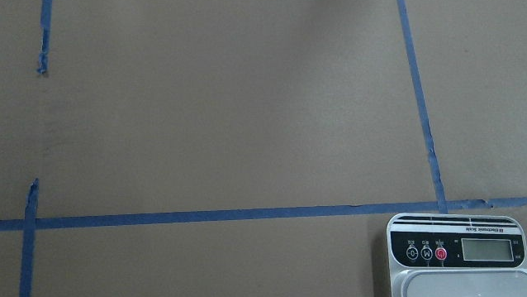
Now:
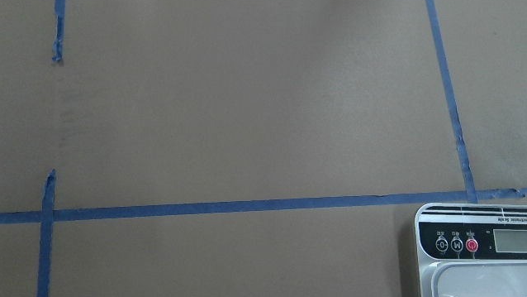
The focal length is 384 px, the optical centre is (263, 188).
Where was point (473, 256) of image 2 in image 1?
[442, 264]
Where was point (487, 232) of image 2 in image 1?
[456, 241]
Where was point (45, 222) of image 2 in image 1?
[27, 230]
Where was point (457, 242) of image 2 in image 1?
[426, 251]
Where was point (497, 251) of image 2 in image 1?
[465, 259]
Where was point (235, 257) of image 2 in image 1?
[213, 265]
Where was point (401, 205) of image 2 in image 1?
[375, 215]
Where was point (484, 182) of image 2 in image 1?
[454, 193]
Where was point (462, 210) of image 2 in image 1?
[432, 220]
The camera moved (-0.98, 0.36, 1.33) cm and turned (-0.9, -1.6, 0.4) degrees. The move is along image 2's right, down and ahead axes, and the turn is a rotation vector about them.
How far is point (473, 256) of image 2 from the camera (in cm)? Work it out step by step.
Same point in image 1: (442, 264)
Lens distortion: small
Corrected for the turn = (442, 264) rotated by (0.9, 1.6, -0.4) degrees = (455, 257)
Shift in x = 455 - 473 = -18 px
Pixels from centre = 455 - 263 = 192 px
Depth = (focal length · move right - pixels from centre · move ahead) / shift = (384 · (-0.98) - 192 · 1.33) / (-18) = (-376.32 - 255.36) / (-18) = -631.68 / (-18) = 35.1 cm
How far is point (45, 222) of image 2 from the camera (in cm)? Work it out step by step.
Same point in image 1: (27, 230)
Lens distortion: small
Corrected for the turn = (27, 230) rotated by (0.9, 1.6, -0.4) degrees = (42, 225)
Shift in x = 42 - 45 = -3 px, too small to triangulate
Depth by eye ≈ 33.3 cm
